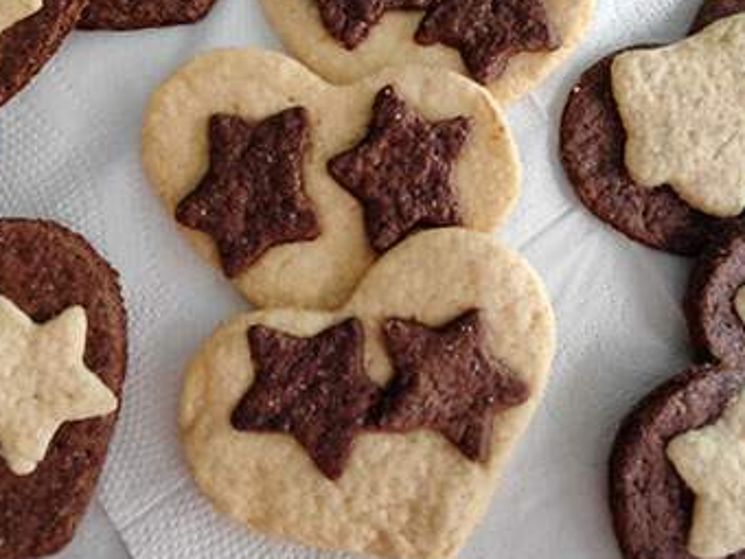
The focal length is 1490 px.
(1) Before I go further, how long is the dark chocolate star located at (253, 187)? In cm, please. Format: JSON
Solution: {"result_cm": 3.0}
